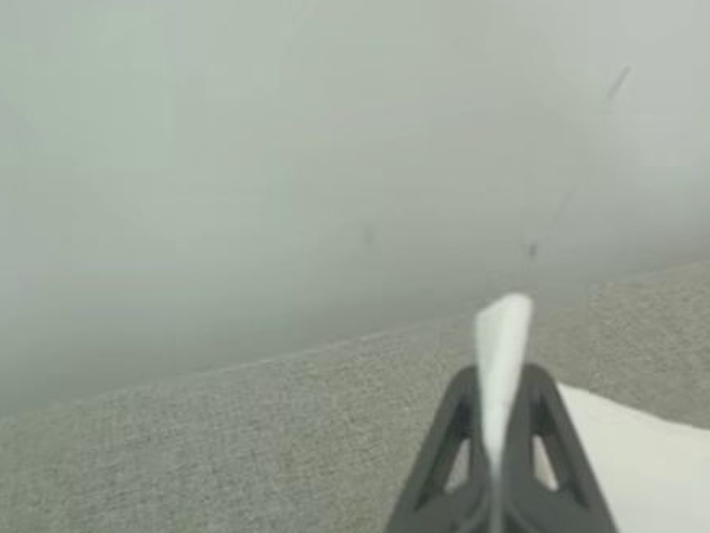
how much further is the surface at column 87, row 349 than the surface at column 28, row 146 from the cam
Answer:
By about 0.055 m.
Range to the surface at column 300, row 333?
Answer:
It's about 0.387 m away.
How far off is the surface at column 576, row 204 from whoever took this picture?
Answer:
Around 0.393 m.
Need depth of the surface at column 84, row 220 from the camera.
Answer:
That's 0.325 m.
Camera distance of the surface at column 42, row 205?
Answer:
The surface at column 42, row 205 sits about 0.317 m away.
